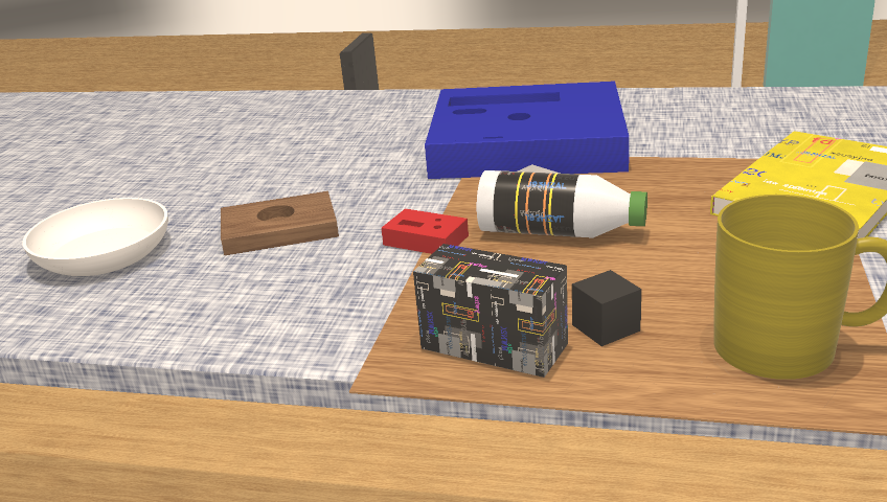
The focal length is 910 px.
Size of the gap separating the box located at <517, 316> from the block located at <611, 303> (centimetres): 1.8 centimeters
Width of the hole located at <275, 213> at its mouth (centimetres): 3.6 centimeters
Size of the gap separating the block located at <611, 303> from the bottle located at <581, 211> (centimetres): 10.3 centimeters
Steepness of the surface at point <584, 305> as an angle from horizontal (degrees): 90°
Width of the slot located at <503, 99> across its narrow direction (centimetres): 3.3 centimeters
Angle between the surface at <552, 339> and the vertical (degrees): 0°
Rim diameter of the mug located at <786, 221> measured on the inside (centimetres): 8.2 centimeters
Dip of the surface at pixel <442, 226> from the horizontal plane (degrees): 5°
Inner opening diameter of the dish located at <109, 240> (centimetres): 12.3 centimeters
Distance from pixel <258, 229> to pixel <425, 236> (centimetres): 15.9 centimeters
